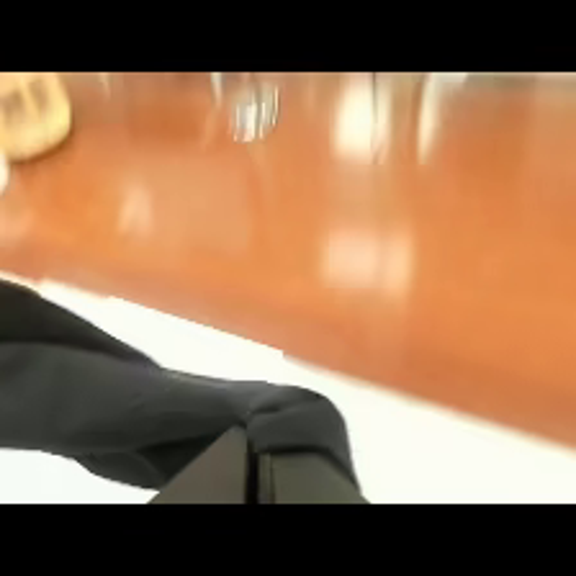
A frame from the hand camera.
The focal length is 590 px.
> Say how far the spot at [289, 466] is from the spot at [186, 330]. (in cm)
They're about 79.6 centimetres apart.
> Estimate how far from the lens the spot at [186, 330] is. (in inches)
37.1 inches, roughly.
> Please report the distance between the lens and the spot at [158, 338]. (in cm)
I'd say 94.2 centimetres.
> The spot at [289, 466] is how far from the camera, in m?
About 0.154 metres from the camera.
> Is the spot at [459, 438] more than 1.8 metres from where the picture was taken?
no
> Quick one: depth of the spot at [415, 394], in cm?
80.4 centimetres.
